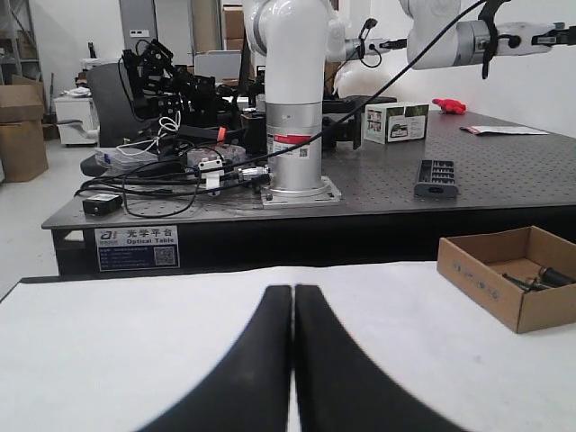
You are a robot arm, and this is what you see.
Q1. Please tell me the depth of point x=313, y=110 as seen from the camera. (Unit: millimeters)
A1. Around 702 millimeters.

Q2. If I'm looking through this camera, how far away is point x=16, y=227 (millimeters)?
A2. Around 2604 millimeters.

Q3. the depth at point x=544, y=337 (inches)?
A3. Around 18.1 inches.

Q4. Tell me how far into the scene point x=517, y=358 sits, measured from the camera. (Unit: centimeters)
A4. Around 42.9 centimeters.

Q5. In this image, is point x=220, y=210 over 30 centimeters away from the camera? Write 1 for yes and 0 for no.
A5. 1

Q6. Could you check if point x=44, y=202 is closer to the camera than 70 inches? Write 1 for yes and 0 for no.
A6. 0

